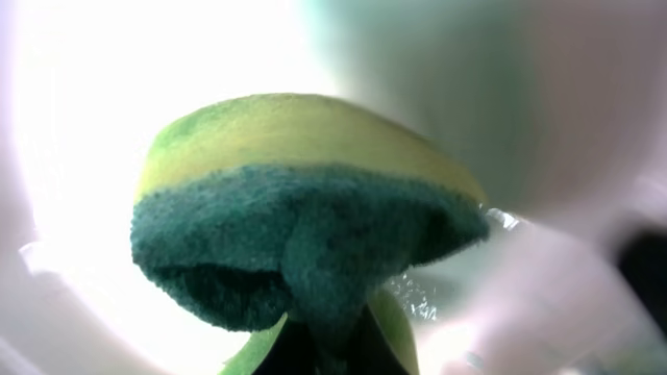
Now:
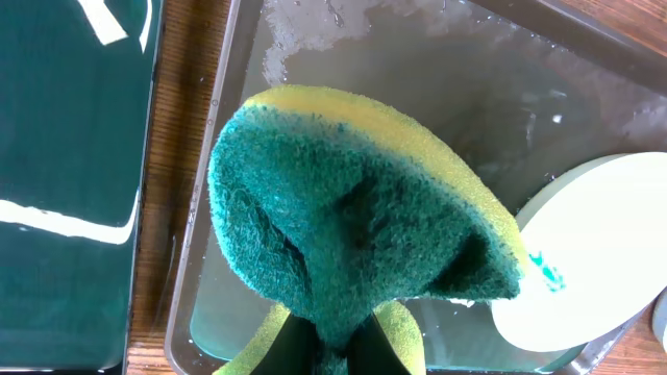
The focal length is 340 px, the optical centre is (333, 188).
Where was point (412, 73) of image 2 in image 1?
out of view
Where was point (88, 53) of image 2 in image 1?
out of view
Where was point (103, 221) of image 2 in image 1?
out of view
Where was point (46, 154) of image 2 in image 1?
out of view
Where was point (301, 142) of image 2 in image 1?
moved
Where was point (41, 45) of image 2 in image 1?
out of view
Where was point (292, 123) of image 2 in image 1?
moved
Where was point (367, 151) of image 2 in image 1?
moved
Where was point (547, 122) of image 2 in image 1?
out of view
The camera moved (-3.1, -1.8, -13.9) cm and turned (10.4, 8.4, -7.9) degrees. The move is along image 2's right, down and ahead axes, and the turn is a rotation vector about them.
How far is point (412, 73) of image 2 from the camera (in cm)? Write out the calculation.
Same point in image 1: out of view, so can't triangulate
Depth: about 18.7 cm
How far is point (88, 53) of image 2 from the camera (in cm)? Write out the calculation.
Same point in image 1: out of view, so can't triangulate
Depth: about 15.1 cm
